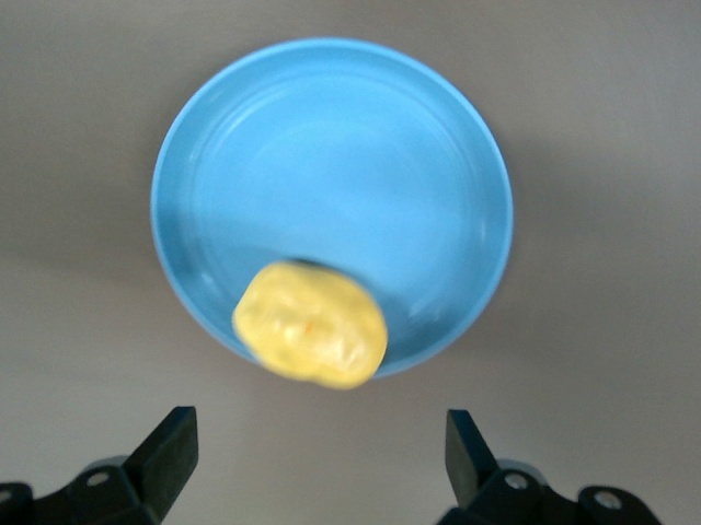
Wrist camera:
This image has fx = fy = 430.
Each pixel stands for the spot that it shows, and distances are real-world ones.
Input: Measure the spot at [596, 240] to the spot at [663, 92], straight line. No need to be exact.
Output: The straight-line distance between the spot at [596, 240] and the spot at [663, 92] is 3 inches.
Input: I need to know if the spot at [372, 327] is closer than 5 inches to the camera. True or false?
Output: False.
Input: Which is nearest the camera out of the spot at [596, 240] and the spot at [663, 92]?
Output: Looking at the spot at [596, 240] and the spot at [663, 92], the camera sits closer to the spot at [663, 92].
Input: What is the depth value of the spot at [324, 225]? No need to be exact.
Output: From the viewpoint of this photo, the spot at [324, 225] is 10 inches away.
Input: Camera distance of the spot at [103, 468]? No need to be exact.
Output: Measured from the camera, the spot at [103, 468] is 4 inches away.
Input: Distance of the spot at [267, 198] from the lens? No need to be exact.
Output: The camera sees the spot at [267, 198] at a depth of 10 inches.
